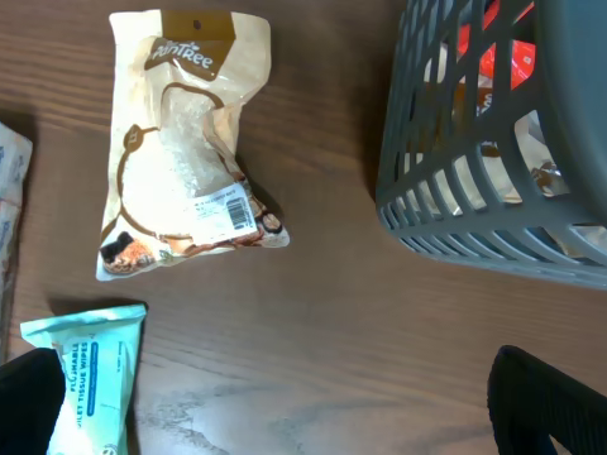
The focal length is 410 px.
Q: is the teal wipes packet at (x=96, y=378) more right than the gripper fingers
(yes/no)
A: no
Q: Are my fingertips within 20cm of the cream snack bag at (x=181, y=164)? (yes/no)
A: no
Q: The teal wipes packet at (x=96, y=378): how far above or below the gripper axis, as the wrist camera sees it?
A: 15.2cm down relative to the gripper axis.
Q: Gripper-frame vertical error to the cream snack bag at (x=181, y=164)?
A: Shift 2.7cm down.
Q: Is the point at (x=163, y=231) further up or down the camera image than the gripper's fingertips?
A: In the camera image, the point at (x=163, y=231) appears further up.
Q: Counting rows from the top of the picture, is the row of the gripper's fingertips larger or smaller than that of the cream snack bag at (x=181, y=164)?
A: The row number is larger for the gripper's fingertips.
